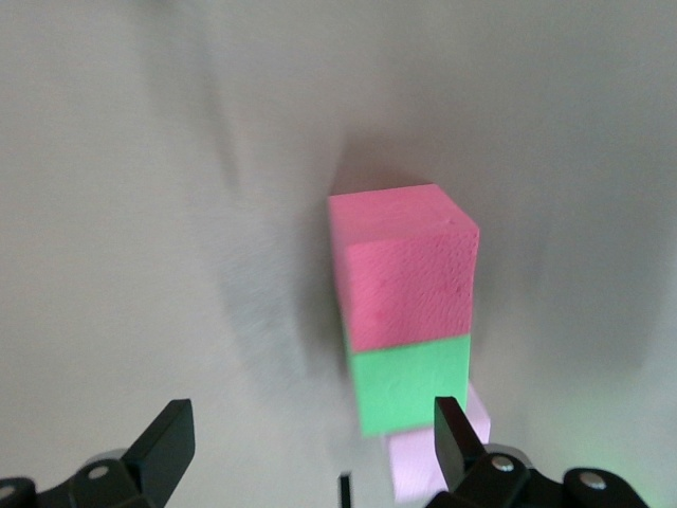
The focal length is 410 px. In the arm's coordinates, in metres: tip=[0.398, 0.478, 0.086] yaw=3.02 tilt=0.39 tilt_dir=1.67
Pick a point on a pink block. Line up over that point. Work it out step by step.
Pink block: pixel (405, 243)
Spot straight below the gripper: (306, 284)
Gap right in the image ~ 0.039 m
Gap up in the image ~ 0.058 m
Image right, in the arm's axes = (cos(yaw), sin(yaw)) = (cos(3.02), sin(3.02)) = (-0.993, 0.121)
Image up, in the arm's axes = (-sin(yaw), cos(yaw)) = (-0.121, -0.993)
Move = gap right * image right + gap up * image up = 0.039 * (-0.993, 0.121) + 0.058 * (-0.121, -0.993) = (-0.046, -0.053) m
Target = tip + move = (0.398, 0.478) + (-0.046, -0.053) = (0.352, 0.425) m
Length of the move = sqrt((-0.046)**2 + (-0.053)**2) = 0.070 m
Lined up before moving (within 0.02 m)? 0.070 >= 0.02, so no
